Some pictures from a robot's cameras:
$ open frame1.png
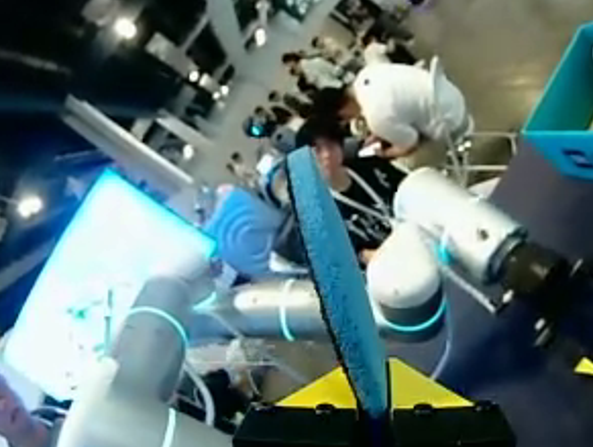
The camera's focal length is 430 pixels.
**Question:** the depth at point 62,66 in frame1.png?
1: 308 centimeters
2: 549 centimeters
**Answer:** 2

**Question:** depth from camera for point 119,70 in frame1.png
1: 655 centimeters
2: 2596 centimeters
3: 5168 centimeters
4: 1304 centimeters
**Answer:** 1

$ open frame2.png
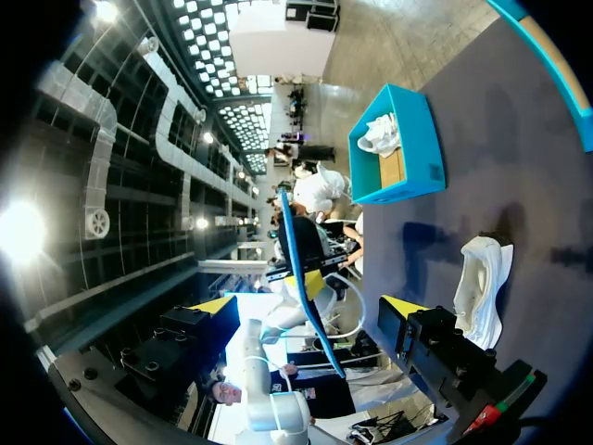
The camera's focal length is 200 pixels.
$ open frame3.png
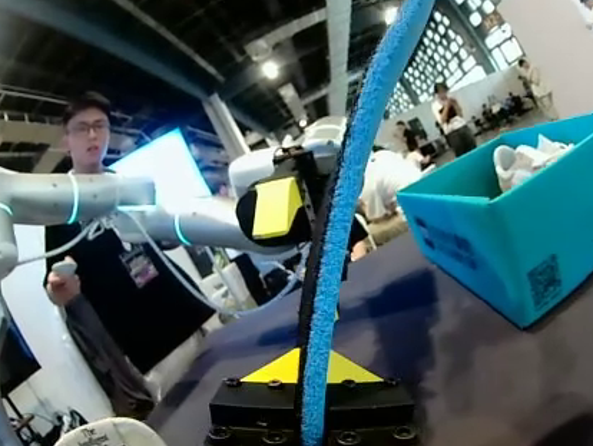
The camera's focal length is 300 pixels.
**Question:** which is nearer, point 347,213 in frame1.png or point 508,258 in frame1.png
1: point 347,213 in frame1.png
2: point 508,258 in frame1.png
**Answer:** 2

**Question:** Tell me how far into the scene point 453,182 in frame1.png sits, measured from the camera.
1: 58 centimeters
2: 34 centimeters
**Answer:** 1

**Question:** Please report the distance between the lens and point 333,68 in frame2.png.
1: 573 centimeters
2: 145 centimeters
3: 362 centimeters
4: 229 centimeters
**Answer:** 3

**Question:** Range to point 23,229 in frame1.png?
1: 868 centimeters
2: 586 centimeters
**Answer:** 2

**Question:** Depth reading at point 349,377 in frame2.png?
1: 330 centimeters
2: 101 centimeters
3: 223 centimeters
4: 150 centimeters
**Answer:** 2

